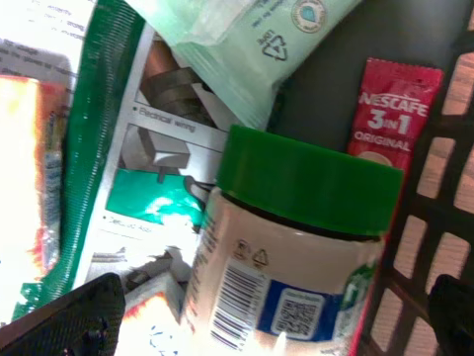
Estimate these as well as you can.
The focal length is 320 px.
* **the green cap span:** 0.06 m
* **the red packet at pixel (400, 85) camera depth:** 0.15 m
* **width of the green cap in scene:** 0.02 m
